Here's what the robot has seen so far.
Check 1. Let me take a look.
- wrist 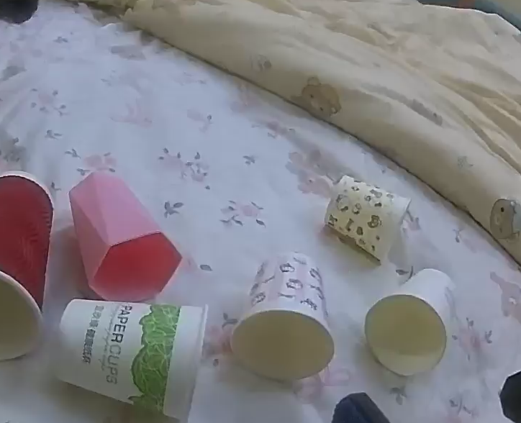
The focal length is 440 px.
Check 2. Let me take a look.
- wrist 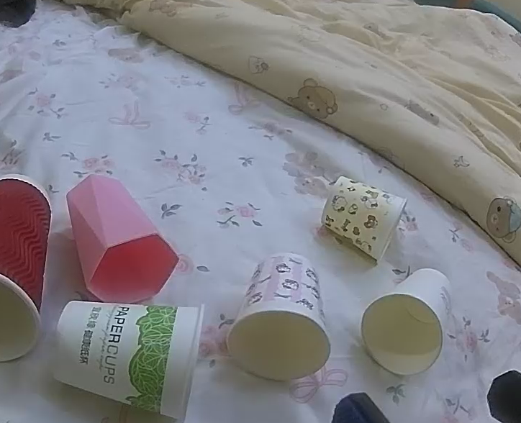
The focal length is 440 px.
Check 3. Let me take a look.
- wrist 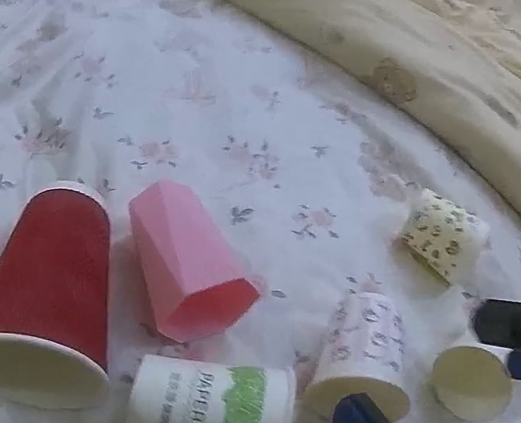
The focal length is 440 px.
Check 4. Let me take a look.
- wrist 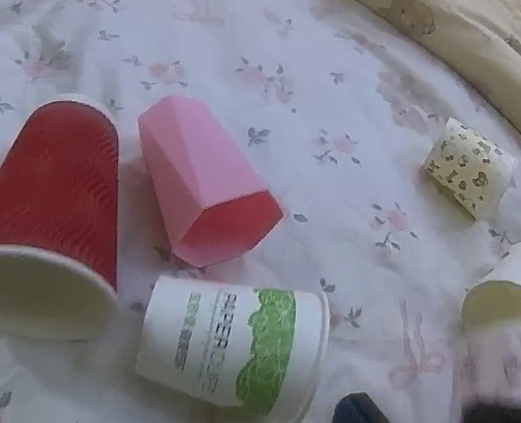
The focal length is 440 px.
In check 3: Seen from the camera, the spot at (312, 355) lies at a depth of 304mm.
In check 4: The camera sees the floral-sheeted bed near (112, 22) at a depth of 361mm.
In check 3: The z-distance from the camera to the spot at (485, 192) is 477mm.
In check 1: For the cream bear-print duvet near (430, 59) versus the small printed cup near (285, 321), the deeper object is the cream bear-print duvet.
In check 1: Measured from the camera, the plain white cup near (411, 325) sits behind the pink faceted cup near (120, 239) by 50mm.
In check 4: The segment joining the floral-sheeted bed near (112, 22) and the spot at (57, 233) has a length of 268mm.
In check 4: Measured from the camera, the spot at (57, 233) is 169mm away.
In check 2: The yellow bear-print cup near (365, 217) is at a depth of 409mm.
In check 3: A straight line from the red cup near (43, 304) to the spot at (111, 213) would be 134mm long.
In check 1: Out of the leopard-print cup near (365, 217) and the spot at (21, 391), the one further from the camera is the leopard-print cup near (365, 217).
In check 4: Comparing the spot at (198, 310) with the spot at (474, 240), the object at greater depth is the spot at (474, 240).
